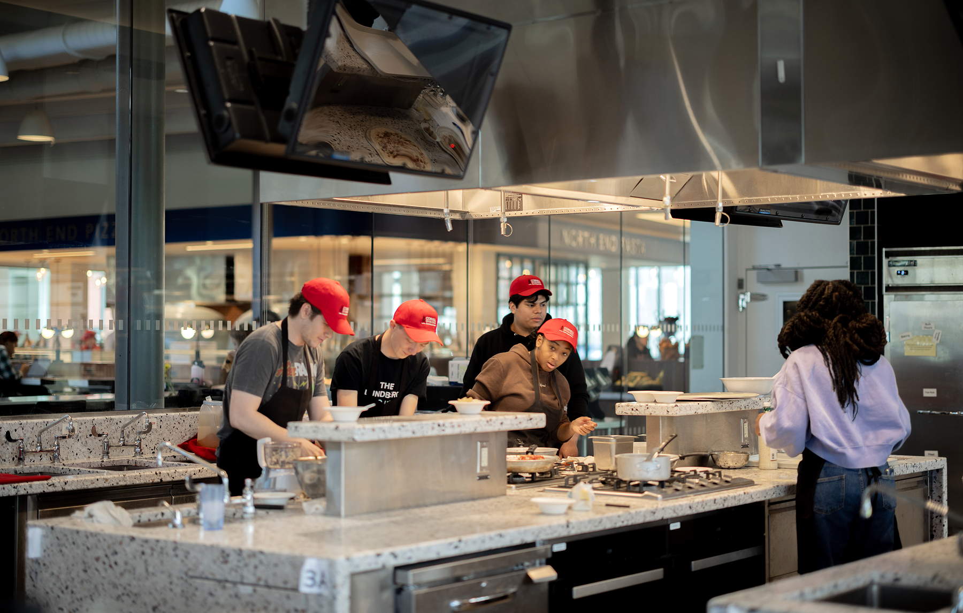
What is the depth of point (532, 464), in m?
4.254
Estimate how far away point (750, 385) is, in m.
5.145
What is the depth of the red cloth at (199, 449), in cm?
565.2
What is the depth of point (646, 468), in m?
3.994
